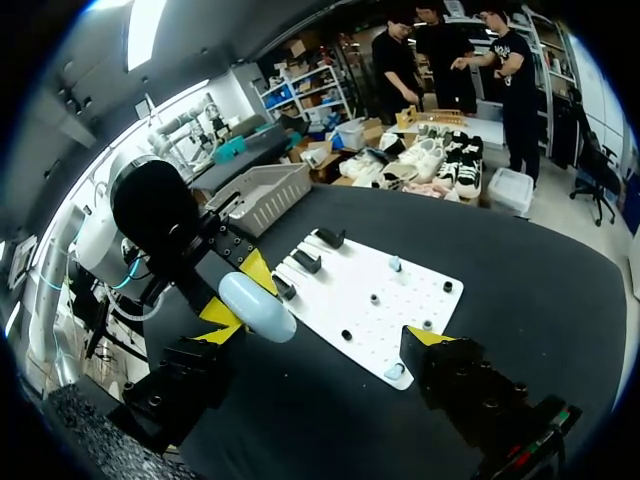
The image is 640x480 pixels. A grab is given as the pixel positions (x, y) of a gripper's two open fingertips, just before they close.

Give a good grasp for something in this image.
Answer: [[303, 274], [315, 257]]

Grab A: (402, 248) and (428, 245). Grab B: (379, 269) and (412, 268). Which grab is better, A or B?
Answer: B

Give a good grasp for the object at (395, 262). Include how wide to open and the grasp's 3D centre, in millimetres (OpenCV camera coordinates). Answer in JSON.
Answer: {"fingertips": [[383, 274], [408, 269]], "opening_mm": 36, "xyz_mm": [100, 29, 282]}

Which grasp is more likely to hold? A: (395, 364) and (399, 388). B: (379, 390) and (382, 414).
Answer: A

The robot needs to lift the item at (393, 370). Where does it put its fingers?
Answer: [[392, 362], [397, 391]]

